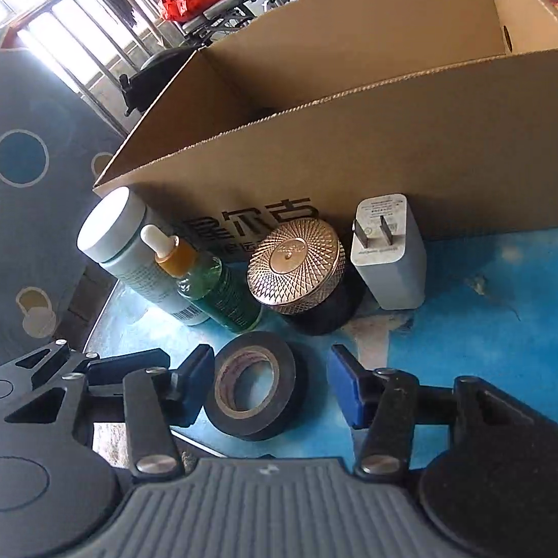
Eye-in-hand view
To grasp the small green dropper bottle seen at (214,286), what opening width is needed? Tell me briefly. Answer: Something like 0.032 m.
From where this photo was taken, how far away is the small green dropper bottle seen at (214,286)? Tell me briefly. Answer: About 0.231 m.
